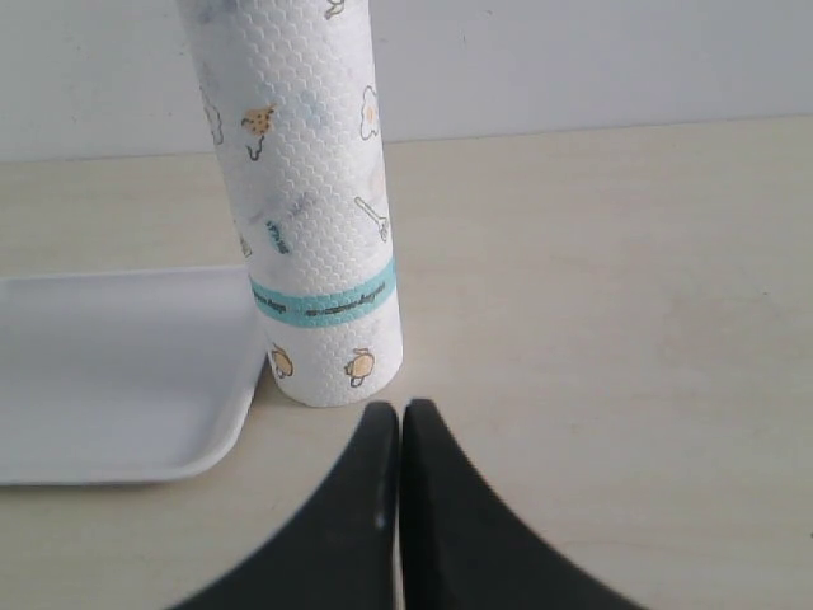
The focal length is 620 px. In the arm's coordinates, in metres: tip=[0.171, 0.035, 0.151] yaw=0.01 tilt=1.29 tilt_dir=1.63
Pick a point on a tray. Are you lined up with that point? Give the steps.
Tray: at (131, 369)
Going straight down, the gripper lands: below the image
Error right in the image: about -0.197 m
Error up in the image: about 0.215 m
Image right, in the arm's axes = (cos(yaw), sin(yaw)) = (cos(0.01), sin(0.01)) = (1.000, 0.010)
Image up, in the arm's axes = (-sin(yaw), cos(yaw)) = (-0.010, 1.000)
Move = error right * image right + error up * image up = -0.197 * (1.000, 0.010) + 0.215 * (-0.010, 1.000) = (-0.199, 0.213) m
New position = tip + move = (0.171, 0.035) + (-0.199, 0.213) = (-0.028, 0.248) m
Length of the move = sqrt((-0.199)^2 + 0.213^2) = 0.291 m
Lined up (within 0.02 m)? 0.291 >= 0.02, so no
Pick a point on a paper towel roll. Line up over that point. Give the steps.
Paper towel roll: at (283, 66)
Going straight down, the gripper lands: below the image
Error right in the image: about -0.046 m
Error up in the image: about 0.181 m
Image right, in the arm's axes = (cos(yaw), sin(yaw)) = (cos(0.01), sin(0.01)) = (1.000, 0.010)
Image up, in the arm's axes = (-sin(yaw), cos(yaw)) = (-0.010, 1.000)
Move = error right * image right + error up * image up = -0.046 * (1.000, 0.010) + 0.181 * (-0.010, 1.000) = (-0.048, 0.181) m
New position = tip + move = (0.171, 0.035) + (-0.048, 0.181) = (0.123, 0.216) m
Length of the move = sqrt((-0.048)^2 + 0.181^2) = 0.187 m
Lined up before moving (within 0.02 m)? 0.187 >= 0.02, so no
